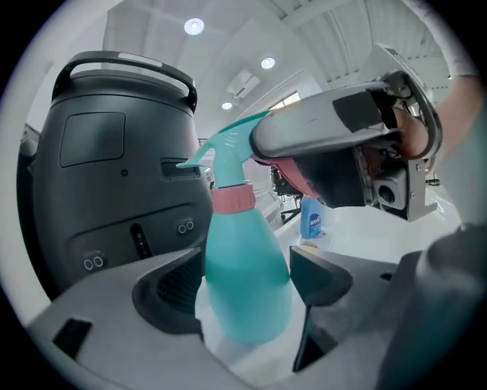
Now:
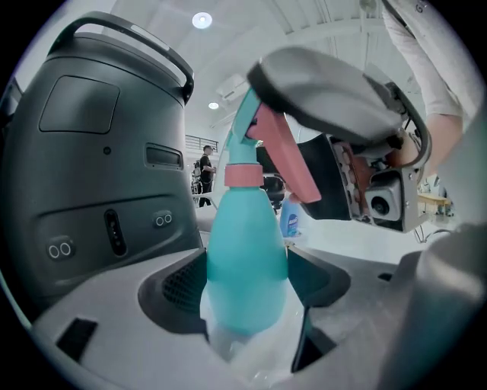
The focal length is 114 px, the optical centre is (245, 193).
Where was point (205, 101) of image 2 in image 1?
[217, 103]
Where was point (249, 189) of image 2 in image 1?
moved
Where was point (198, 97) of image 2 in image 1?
[208, 100]
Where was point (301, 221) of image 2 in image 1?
[325, 219]
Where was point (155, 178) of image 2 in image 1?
[173, 190]
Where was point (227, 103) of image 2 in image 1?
[239, 100]
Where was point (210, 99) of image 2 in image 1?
[222, 100]
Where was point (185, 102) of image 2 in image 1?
[192, 110]
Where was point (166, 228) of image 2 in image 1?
[189, 235]
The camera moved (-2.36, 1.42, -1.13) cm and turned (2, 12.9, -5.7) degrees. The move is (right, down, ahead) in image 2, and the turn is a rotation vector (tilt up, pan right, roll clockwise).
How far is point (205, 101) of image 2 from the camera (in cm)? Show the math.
Match in image 1: (217, 103)
Lens distortion: too large to triangulate
Depth: about 448.2 cm
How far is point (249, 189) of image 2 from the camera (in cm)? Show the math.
Match in image 1: it moved, so can't triangulate
Depth: about 7.4 cm
